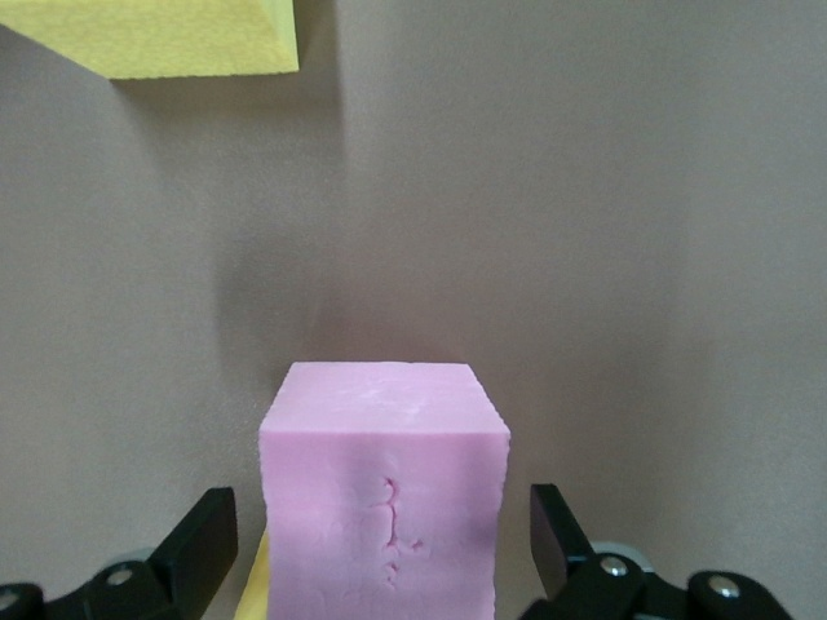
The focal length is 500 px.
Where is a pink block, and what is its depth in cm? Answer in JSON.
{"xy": [381, 496], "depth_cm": 10.9}
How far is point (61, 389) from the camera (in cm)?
17.1
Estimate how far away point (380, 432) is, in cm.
10.6
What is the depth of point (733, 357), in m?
0.19
